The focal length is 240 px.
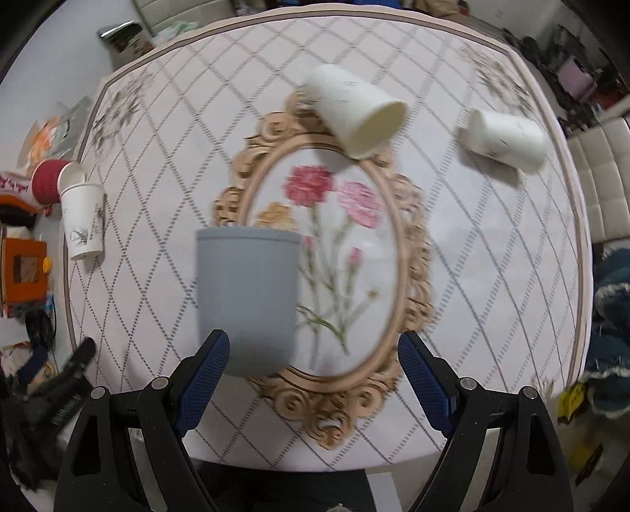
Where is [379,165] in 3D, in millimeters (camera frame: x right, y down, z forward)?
(67, -102, 221)

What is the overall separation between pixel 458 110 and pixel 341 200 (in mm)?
207

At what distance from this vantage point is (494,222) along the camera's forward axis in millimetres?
212

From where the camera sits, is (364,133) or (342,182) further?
(342,182)

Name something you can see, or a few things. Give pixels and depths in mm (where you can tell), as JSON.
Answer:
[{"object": "grey cup", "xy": [247, 299]}, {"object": "table", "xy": [491, 244], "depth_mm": 212}]

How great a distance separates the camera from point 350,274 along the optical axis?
21.9cm

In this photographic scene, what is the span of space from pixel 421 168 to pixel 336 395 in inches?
9.65

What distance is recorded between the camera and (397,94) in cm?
22.1

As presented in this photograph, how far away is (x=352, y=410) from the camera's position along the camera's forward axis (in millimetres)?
216

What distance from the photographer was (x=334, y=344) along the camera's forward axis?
0.22 meters

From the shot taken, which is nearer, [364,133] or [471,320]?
[364,133]

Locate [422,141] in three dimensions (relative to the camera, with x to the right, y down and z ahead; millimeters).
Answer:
(120, -138, 219)

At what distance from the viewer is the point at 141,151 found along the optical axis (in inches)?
9.32

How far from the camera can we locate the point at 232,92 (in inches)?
9.10

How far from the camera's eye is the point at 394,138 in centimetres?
22.0

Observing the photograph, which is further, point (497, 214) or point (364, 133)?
point (497, 214)

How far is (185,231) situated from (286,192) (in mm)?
115

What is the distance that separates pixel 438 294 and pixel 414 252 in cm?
4.9
